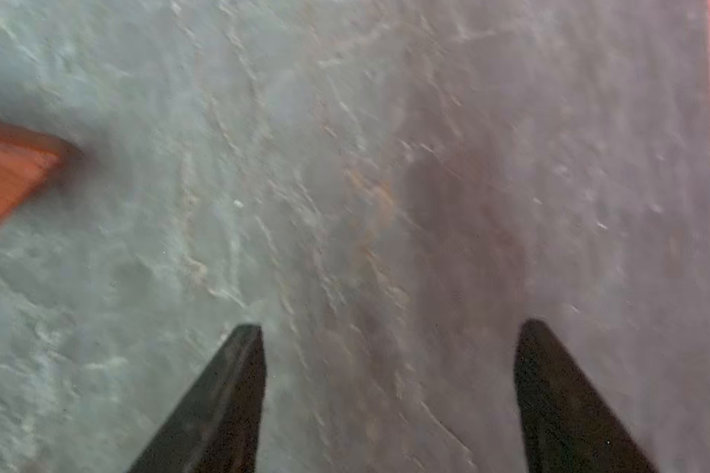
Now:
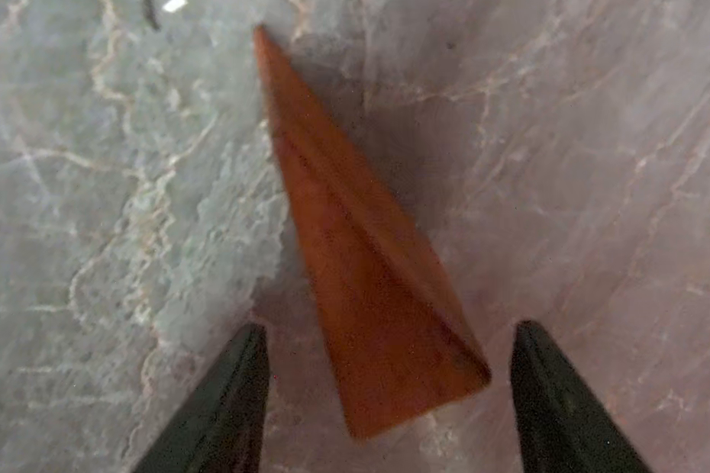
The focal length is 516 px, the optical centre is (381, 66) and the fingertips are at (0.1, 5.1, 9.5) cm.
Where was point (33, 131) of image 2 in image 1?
out of view
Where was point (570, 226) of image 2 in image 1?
[163, 72]
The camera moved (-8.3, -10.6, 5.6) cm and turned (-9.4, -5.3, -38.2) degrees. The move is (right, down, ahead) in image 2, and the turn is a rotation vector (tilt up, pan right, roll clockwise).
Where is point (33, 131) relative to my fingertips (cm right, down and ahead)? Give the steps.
Match in image 1: out of view, so can't triangulate
Depth by eye: about 7.8 cm
Right of the camera = (x - centre x) * depth / focal length = (33 - 381) * 7.8 / 516 = -5.3 cm
Down from the camera = (y - centre y) * depth / focal length = (131 - 66) * 7.8 / 516 = 1.0 cm
Offset = (right, down, depth) - fingertips = (-5.3, 1.0, 7.8) - (0.1, 5.1, 9.5) = (-5.4, -4.1, -1.7) cm
Between the fingers? no
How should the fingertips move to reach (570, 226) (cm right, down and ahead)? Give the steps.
Match in image 1: (163, 72)
Lens distortion: small
Without the rotation = (163, 72) rotated by (9.4, 5.3, 38.2) degrees = (278, -128)
Parallax in y = -128 - 226 = -354 px
Pixels from centre = -128 - 66 = -194 px
Depth = (focal length * move down - pixels from centre * move ahead) / parallax = (516 * (-10.6) - (-194) * 5.6) / (-354) = (-5469.6 - (-1086.4)) / (-354) = -4383.2 / (-354) = 12.4 cm
Right of the camera: about 4.5 cm
Down from the camera: about 3.6 cm
Offset = (right, down, depth) - fingertips = (4.5, 3.6, 12.4) - (0.1, 5.1, 9.5) = (4.4, -1.5, 2.9) cm
Between the fingers? no
